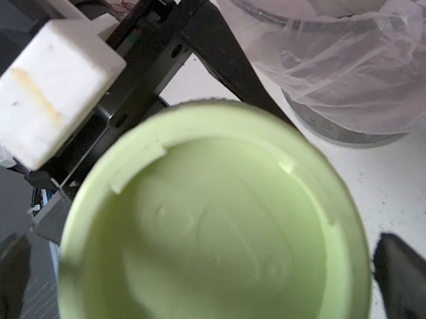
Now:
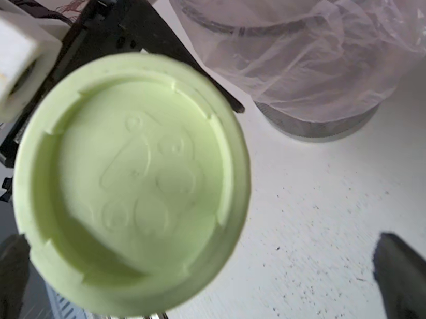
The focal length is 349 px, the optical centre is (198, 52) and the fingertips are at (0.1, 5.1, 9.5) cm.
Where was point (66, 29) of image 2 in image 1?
[114, 26]
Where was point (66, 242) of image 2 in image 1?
out of view
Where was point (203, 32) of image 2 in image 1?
[246, 19]
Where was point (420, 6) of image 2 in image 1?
out of view
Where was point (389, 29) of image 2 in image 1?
out of view
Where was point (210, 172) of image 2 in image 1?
[307, 266]
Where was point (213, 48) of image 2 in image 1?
[254, 39]
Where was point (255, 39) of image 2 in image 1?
[312, 35]
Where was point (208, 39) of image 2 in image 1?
[250, 28]
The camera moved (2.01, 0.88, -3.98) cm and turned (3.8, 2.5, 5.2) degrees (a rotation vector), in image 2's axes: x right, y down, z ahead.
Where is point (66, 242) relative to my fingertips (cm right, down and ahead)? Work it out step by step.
Same point in image 1: out of view, so can't triangulate
Depth ≈ 11.5 cm
Right of the camera ≈ -4.4 cm
Down from the camera ≈ 5.8 cm
Offset = (right, down, depth) - fingertips = (-4.4, 5.8, 11.5) - (0.1, 5.1, 9.5) = (-4.5, 0.7, 2.0) cm
If I closed now, would that point be between the fingertips? maybe
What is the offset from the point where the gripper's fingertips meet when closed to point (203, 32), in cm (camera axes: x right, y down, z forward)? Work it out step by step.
Same point in image 1: (246, 19)
Lens distortion: small
With the camera's turn undone = (246, 19) rotated by (-3.8, -2.5, -5.2) degrees = (228, 39)
Disparity in x = 228 - 203 = 25 px
Pixels from centre = 228 - 198 = 30 px
Depth = (focal length · move right - pixels from centre · move ahead) / disparity = (349 · 2.01 - 30 · (-3.98)) / 25 = (701.49 - (-119.4)) / 25 = 820.89 / 25 = 32.8 cm
Right of the camera = (x - centre x) · depth / focal length = (203 - 198) · 32.8 / 349 = 0.5 cm
Down from the camera = (y - centre y) · depth / focal length = (32 - 52) · 32.8 / 349 = -1.9 cm
Offset = (right, down, depth) - fingertips = (0.5, -1.9, 32.8) - (0.1, 5.1, 9.5) = (0.4, -7.0, 23.3) cm
If I closed now, would that point be between the fingertips? no
